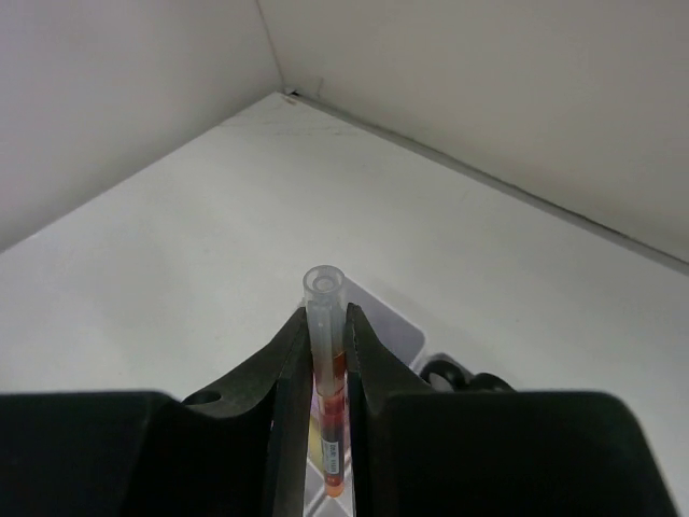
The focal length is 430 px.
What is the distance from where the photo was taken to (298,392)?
0.092 metres

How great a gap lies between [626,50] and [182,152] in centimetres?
59.9

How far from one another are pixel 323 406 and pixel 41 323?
0.491 meters

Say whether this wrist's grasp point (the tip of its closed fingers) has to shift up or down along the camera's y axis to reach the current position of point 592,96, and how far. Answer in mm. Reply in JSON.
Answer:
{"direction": "up", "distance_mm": 172}

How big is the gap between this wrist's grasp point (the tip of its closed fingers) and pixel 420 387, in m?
0.072

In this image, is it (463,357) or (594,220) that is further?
(594,220)

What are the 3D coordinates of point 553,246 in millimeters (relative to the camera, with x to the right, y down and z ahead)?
(219, -16, 446)

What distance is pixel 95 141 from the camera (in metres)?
0.640

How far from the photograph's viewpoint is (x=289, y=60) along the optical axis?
743mm

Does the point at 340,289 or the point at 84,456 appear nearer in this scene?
the point at 84,456

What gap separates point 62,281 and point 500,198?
1.806 ft

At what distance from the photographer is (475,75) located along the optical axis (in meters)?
0.473

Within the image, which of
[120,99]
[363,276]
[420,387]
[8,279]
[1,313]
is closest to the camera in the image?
[420,387]

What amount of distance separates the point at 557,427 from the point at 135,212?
657mm

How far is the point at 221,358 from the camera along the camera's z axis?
1.388ft

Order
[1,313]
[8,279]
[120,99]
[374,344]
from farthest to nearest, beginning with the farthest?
[120,99] > [8,279] > [1,313] > [374,344]

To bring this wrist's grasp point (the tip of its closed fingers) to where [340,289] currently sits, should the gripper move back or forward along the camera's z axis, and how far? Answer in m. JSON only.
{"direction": "back", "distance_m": 0.022}

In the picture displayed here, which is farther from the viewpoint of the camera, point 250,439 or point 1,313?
point 1,313

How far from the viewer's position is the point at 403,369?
0.090 meters

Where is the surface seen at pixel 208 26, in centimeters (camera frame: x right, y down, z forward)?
(-22.2, -37.7, 67.5)

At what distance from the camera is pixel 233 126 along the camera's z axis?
71.2 cm

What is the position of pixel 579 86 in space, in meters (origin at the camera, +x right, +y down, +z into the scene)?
(0.218, -0.163, 0.393)

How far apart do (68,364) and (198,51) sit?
51.0cm

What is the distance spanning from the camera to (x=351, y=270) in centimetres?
46.9

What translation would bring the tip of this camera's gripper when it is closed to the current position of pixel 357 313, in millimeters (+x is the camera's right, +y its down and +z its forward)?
(9, -3, -15)

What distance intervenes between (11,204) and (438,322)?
2.029 ft

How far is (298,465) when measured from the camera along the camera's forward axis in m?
0.093
